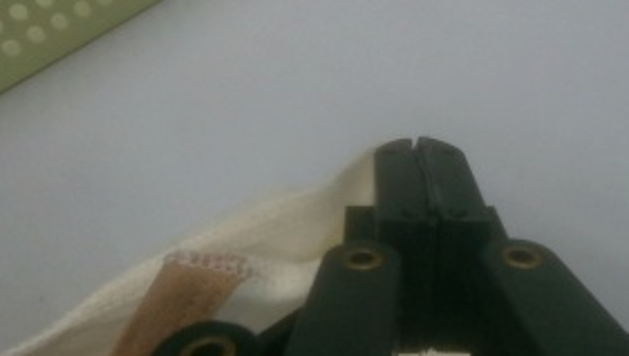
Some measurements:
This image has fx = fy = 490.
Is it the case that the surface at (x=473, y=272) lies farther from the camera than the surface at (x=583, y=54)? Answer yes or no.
No
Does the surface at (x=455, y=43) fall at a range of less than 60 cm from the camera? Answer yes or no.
Yes
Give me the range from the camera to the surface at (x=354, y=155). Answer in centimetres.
23.2 cm
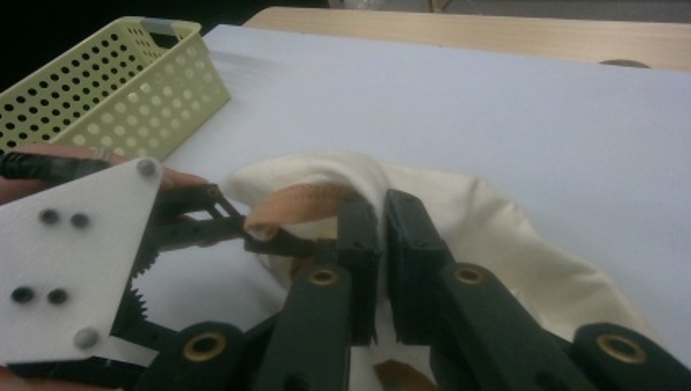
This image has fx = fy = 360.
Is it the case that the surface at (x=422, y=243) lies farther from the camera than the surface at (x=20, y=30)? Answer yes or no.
No
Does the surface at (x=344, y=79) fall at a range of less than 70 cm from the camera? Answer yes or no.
Yes
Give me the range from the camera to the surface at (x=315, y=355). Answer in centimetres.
5.0 cm
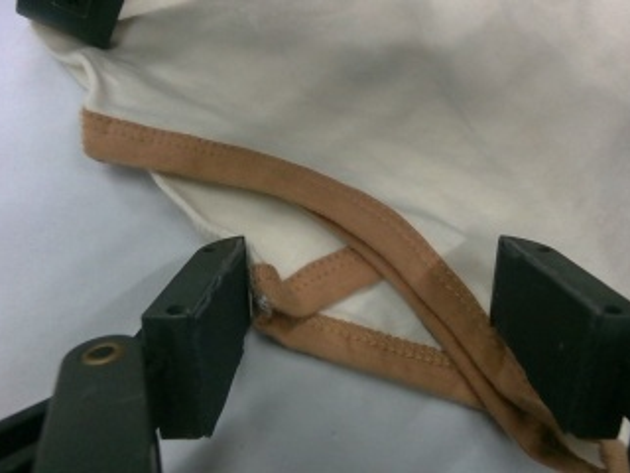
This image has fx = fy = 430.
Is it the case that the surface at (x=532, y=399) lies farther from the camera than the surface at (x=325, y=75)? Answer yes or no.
No
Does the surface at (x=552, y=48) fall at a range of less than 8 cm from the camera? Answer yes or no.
No
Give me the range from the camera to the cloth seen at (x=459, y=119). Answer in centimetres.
13.8 cm
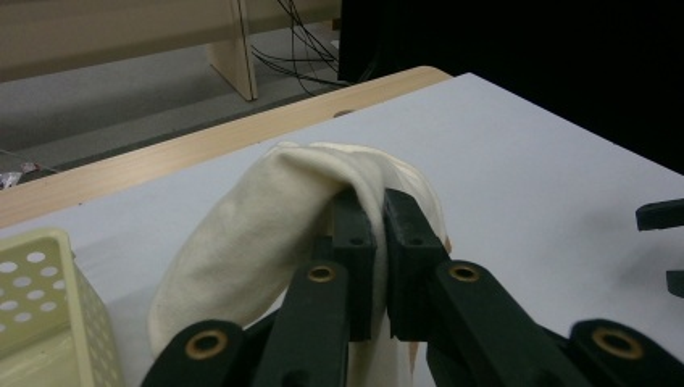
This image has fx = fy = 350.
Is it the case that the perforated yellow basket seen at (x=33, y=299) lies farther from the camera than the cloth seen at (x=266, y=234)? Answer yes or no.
Yes
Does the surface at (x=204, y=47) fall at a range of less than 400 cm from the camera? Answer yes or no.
Yes
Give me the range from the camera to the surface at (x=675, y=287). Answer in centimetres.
24.4 cm
